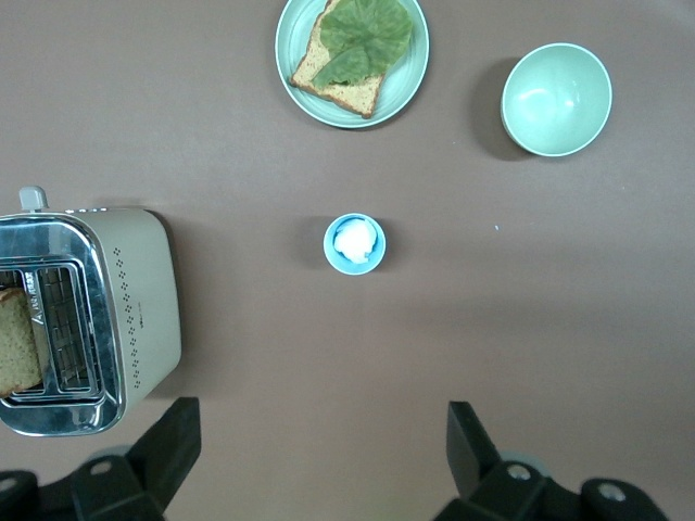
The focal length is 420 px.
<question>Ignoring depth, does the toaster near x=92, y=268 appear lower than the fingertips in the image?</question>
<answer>No.</answer>
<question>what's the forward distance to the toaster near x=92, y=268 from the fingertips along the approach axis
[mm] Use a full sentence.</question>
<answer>Looking down the gripper's axis, the fingertips are behind the toaster by 273 mm.</answer>
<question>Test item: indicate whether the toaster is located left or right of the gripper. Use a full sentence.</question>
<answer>To line up with the toaster, the gripper must shift left.</answer>
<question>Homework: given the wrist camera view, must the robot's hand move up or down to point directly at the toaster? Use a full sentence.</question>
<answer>Per the wrist feed, pointing the jaws at the toaster needs a move up.</answer>
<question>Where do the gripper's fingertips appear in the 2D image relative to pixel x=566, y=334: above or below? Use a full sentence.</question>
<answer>In the 2D image, the gripper's fingertips are below pixel x=566, y=334.</answer>
